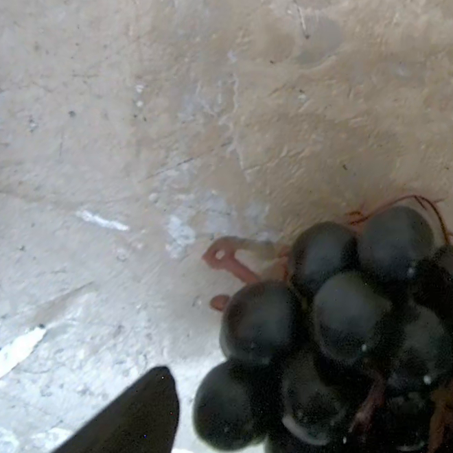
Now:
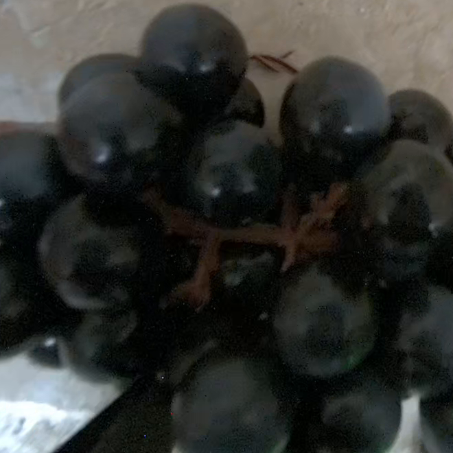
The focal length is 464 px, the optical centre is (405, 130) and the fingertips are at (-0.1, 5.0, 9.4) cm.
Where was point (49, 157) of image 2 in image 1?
[290, 317]
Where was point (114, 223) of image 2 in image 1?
[334, 382]
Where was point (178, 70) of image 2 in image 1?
[397, 273]
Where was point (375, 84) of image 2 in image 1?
out of view
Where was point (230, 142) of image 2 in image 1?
[419, 329]
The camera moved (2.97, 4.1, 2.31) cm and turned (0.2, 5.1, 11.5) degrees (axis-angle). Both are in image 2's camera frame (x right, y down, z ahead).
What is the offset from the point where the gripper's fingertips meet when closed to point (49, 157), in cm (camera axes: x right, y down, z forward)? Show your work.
In image 1: (290, 317)
Lens distortion: small
Without the rotation = (290, 317) rotated by (-0.2, -5.1, -11.5) degrees = (286, 347)
Shift in x = 286 - 49 = 237 px
Pixels from centre = 286 - 405 = -119 px
Depth = (focal length × move right - pixels from centre × move ahead) / shift = (464 × 2.97 - (-119) × 2.31) / 237 = (1378.08 - (-274.89)) / 237 = 1652.97 / 237 = 7.0 cm
Right of the camera = (x - centre x) × depth / focal length = (49 - 405) × 7.0 / 464 = -5.4 cm
Down from the camera = (y - centre y) × depth / focal length = (157 - 130) × 7.0 / 464 = 0.4 cm
From the fingertips = (right, down, depth) - fingertips = (-5.4, 0.4, 7.0) - (-0.1, 5.0, 9.4) = (-5.3, -4.6, -2.4) cm
Between the fingers? no
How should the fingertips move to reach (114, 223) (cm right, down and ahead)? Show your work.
In image 1: (334, 382)
Lens distortion: small
Without the rotation = (334, 382) rotated by (-0.2, -5.1, -11.5) degrees = (344, 401)
Shift in x = 344 - 114 = 230 px
Pixels from centre = 344 - 405 = -61 px
Depth = (focal length × move right - pixels from centre × move ahead) / shift = (464 × 2.97 - (-61) × 2.31) / 230 = (1378.08 - (-140.91)) / 230 = 1518.99 / 230 = 6.6 cm
Right of the camera = (x - centre x) × depth / focal length = (114 - 405) × 6.6 / 464 = -4.1 cm
Down from the camera = (y - centre y) × depth / focal length = (223 - 130) × 6.6 / 464 = 1.3 cm
From the fingertips = (right, down, depth) - fingertips = (-4.1, 1.3, 6.6) - (-0.1, 5.0, 9.4) = (-4.0, -3.7, -2.8) cm
Between the fingers? no
